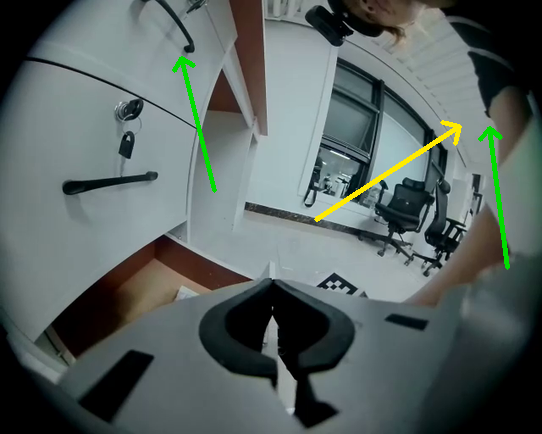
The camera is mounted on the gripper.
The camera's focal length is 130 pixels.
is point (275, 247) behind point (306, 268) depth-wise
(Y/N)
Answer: Y
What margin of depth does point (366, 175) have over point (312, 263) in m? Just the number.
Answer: 0.87
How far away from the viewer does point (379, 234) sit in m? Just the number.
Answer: 1.53
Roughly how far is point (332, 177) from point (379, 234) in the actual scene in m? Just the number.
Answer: 1.09
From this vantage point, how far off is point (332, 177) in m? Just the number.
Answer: 1.65
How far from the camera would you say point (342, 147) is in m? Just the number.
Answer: 1.46
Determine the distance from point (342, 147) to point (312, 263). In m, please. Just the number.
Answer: 1.59
